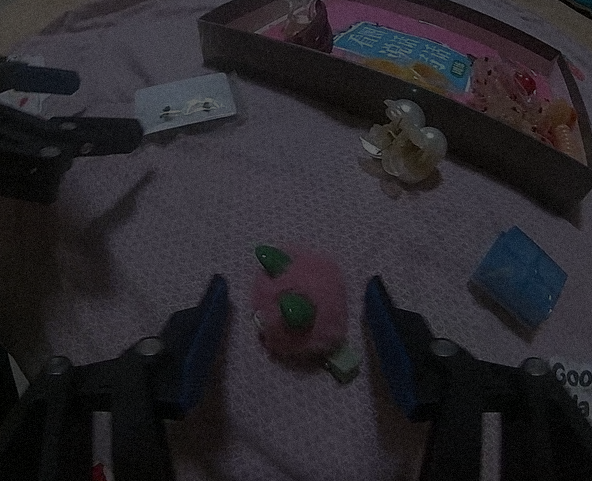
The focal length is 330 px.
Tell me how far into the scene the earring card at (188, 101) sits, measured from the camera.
It's roughly 18.4 cm from the lens.
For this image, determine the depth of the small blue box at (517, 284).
The small blue box at (517, 284) sits about 12.1 cm away.
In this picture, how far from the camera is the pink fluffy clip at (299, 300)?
It's roughly 10.5 cm from the lens.
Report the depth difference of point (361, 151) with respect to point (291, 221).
2.5 cm, approximately.
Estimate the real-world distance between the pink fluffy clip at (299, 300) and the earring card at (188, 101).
That's roughly 14.8 cm.
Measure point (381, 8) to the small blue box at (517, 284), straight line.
Estimated: 34.4 cm.
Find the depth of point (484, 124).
Close to 15.3 cm.
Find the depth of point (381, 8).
Roughly 30.6 cm from the viewpoint.
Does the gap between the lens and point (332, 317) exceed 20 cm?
no
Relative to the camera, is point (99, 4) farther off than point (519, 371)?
yes
